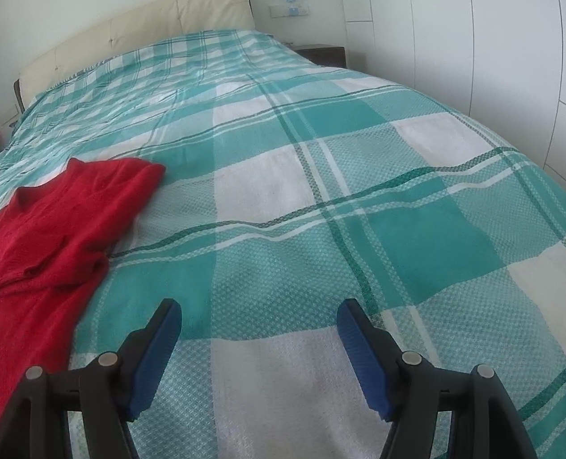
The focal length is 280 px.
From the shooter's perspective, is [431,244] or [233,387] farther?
[431,244]

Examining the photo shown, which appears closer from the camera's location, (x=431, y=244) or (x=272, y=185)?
(x=431, y=244)

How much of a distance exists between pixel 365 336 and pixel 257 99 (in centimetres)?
35.4

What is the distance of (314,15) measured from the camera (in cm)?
144.3

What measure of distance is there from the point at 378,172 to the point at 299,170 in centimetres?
6.4

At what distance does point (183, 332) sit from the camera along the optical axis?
121mm

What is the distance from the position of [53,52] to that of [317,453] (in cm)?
211.9

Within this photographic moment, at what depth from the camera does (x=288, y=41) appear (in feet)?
5.023

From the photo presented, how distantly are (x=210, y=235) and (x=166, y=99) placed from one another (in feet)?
1.674

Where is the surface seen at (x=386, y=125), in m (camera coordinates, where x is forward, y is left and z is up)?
(0.241, -0.102, 0.100)

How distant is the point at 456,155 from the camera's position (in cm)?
19.9

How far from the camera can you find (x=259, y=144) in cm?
25.9

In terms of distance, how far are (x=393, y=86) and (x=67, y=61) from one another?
6.009 feet

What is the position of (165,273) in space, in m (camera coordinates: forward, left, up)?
(0.158, 0.072, -0.027)

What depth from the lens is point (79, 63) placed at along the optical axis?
1.076 metres

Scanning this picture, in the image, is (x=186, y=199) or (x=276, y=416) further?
(x=186, y=199)

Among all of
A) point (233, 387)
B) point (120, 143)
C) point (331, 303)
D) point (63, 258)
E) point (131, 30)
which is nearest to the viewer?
point (233, 387)

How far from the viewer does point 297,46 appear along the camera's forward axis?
4.674ft

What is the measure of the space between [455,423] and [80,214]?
0.985 feet

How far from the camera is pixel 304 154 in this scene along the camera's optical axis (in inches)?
9.18

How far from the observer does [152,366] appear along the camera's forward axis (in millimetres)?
75

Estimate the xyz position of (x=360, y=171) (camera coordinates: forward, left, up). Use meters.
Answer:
(0.205, -0.060, 0.045)

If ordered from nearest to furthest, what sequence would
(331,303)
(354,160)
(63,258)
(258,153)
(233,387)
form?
1. (233,387)
2. (331,303)
3. (63,258)
4. (354,160)
5. (258,153)
